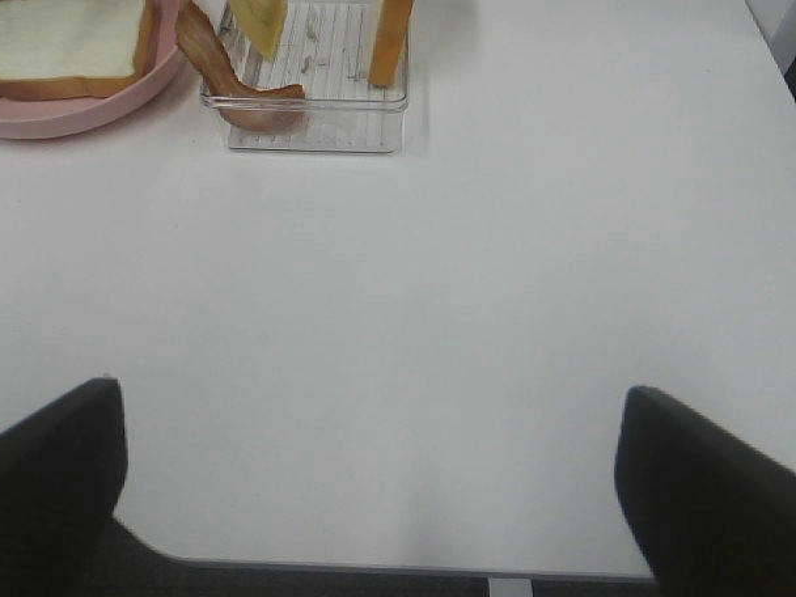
Query: Which horizontal side of the orange-brown crust at (58, 87) does the robot's hand occupy in the photo?
(1) right
(2) left
Result: 1
Query: Tell me whether the yellow cheese slice at (259, 8) is left or right of the orange-brown crust at (58, 87) in the image.
(1) right
(2) left
Result: 1
Query: In this image, would the plate at (3, 118) be right or left of the yellow cheese slice at (259, 8)?
(1) right
(2) left
Result: 2
Query: Relative to the yellow cheese slice at (259, 8), is the plate at (3, 118) up or down in the image?
(1) down
(2) up
Result: 1
